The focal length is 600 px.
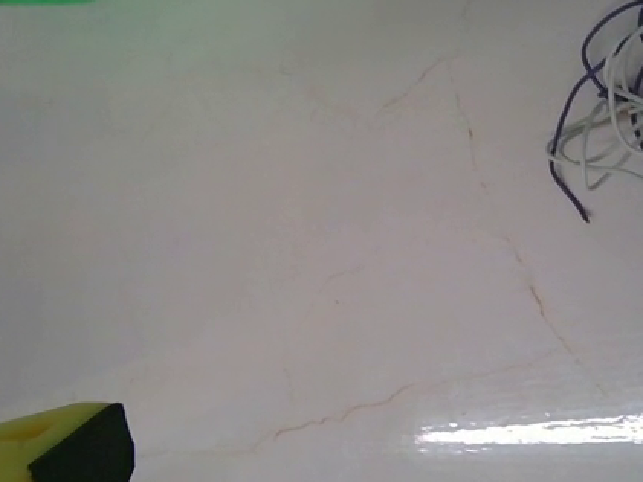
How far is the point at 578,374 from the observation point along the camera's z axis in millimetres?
240

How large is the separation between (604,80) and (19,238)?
0.412m

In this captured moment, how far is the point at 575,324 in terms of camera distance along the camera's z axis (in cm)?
23.8

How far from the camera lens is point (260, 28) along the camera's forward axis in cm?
31.0

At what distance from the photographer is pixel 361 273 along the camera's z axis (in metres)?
0.295

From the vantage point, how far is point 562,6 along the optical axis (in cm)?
22.4

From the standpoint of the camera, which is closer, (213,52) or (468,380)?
(468,380)

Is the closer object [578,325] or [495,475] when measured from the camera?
[578,325]

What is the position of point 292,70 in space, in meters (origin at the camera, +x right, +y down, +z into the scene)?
(-0.014, -0.086, 0.302)

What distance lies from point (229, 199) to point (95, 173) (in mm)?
116

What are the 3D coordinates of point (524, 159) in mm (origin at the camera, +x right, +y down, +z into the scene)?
(84, -34, 241)

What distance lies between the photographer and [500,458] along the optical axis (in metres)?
0.265

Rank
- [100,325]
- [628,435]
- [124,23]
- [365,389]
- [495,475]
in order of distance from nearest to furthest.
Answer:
[628,435] → [495,475] → [365,389] → [124,23] → [100,325]

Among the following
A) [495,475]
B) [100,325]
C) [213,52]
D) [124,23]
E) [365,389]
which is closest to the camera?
[495,475]

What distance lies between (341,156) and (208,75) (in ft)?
0.318

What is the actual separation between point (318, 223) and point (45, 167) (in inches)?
9.06

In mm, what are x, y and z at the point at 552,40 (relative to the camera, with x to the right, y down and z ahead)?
(92, -80, 228)

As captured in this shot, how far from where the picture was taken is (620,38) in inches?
8.41

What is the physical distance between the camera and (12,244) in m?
0.466

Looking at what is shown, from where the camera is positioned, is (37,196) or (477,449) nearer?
(477,449)

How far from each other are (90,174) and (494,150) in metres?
0.271

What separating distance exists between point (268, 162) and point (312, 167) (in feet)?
0.093

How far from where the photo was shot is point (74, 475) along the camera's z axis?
85mm
